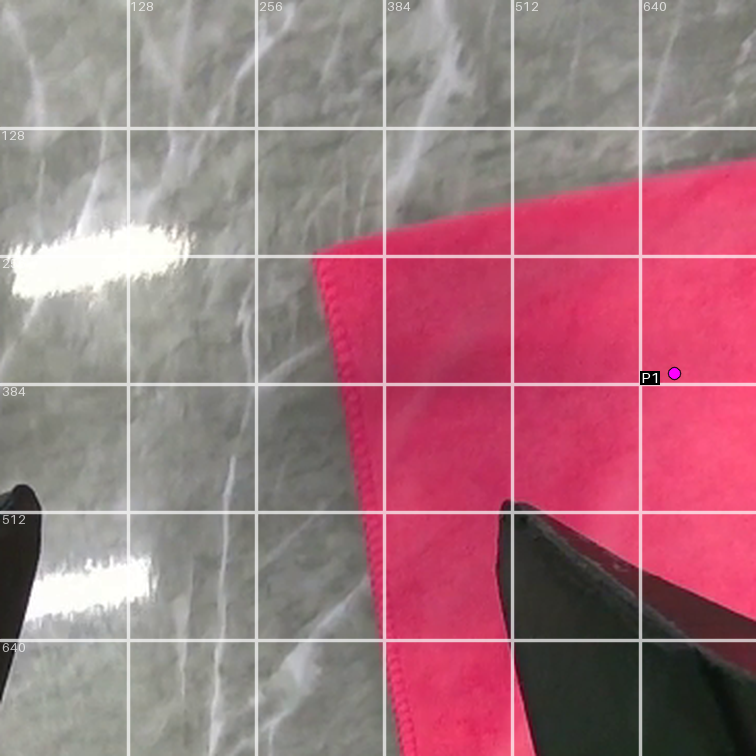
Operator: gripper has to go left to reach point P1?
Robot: No.
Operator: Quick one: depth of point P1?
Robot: 26.2 cm.
